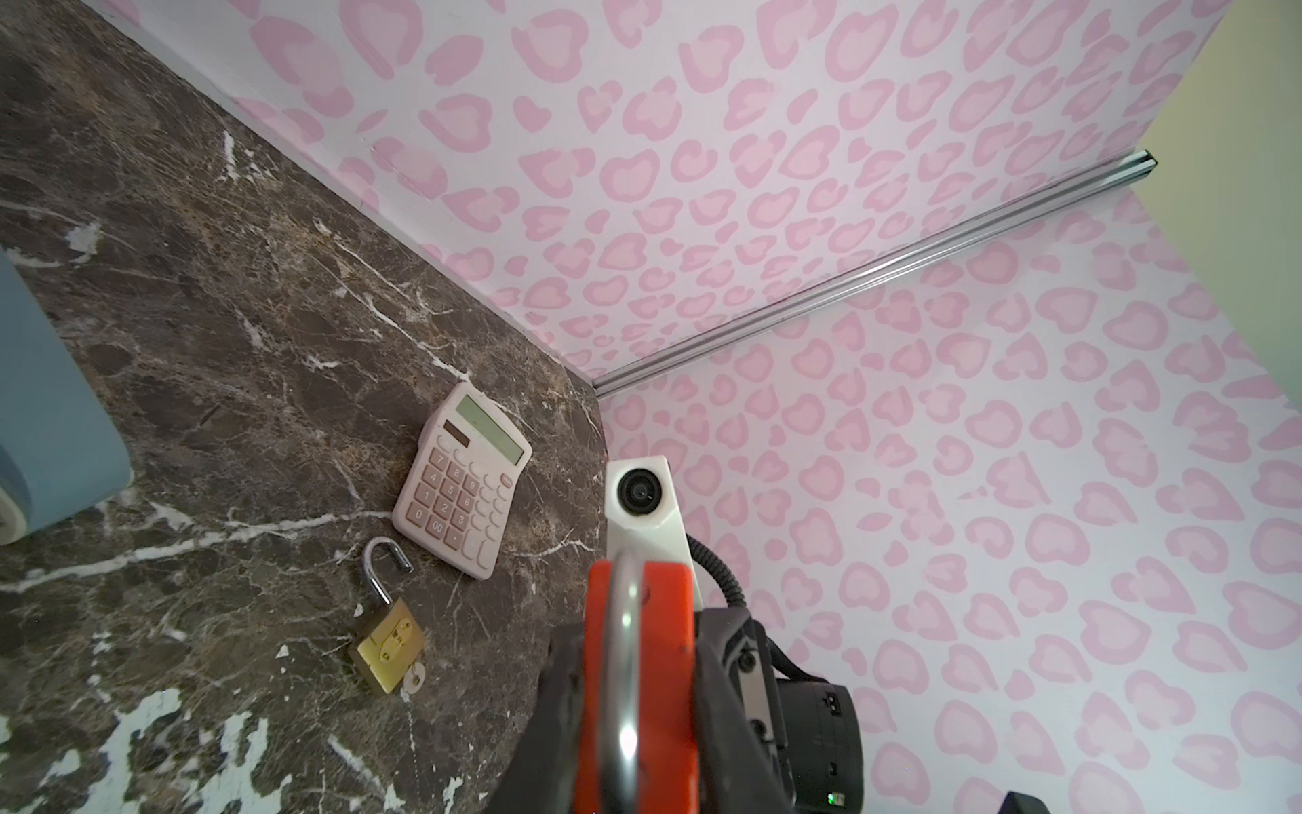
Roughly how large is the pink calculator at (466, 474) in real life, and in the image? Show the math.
Physical size ≈ 14.8 cm
Edges: (437, 555), (493, 402)
Size in pixels = sqrt((493 - 437)^2 + (555 - 402)^2) = 163 px
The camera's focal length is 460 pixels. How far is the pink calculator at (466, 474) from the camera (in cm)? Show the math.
Distance = focal length * physical size / size in pixels = 460 * 14.8 / 163 = 41.8 cm
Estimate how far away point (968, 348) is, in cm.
74.1
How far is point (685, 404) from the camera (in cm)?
90.1
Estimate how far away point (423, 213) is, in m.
0.52
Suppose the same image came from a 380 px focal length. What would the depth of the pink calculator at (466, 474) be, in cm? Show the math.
Distance = focal length * physical size / size in pixels = 380 * 14.8 / 163 = 34.5 cm
